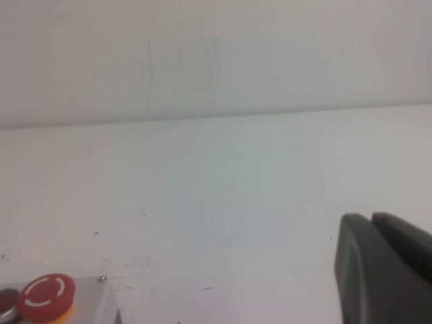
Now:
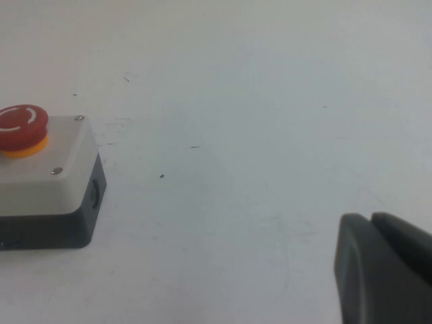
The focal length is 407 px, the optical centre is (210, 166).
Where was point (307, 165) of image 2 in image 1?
[318, 308]
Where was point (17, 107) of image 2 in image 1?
[47, 277]
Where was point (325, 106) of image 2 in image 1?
[330, 240]
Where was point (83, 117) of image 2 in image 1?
[105, 277]
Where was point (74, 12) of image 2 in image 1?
[96, 145]
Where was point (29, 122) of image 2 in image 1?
[58, 295]
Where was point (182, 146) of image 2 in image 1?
[197, 288]
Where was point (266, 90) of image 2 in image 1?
[273, 222]
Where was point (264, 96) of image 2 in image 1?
[272, 229]
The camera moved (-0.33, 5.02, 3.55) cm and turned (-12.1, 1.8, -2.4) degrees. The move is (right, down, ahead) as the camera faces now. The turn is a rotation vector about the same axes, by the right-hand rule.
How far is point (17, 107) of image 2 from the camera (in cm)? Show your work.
Same point in image 1: (47, 277)
Lens distortion: small
With the camera's turn undone = (47, 277) rotated by (12.1, -1.8, 2.4) degrees = (35, 182)
Parallax in y = 182 - 107 = 75 px
Pixels from centre = 182 - 166 = 16 px
Depth = (focal length * move down - pixels from centre * move ahead) / parallax = (407 * 5.02 - 16 * 3.55) / 75 = (2043.14 - 56.8) / 75 = 1986.34 / 75 = 26.5 cm
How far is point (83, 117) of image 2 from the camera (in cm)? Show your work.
Same point in image 1: (105, 277)
Lens distortion: small
With the camera's turn undone = (105, 277) rotated by (12.1, -1.8, 2.4) degrees = (92, 184)
Parallax in y = 184 - 117 = 67 px
Pixels from centre = 184 - 166 = 18 px
Depth = (focal length * move down - pixels from centre * move ahead) / parallax = (407 * 5.02 - 18 * 3.55) / 67 = (2043.14 - 63.9) / 67 = 1979.24 / 67 = 29.5 cm
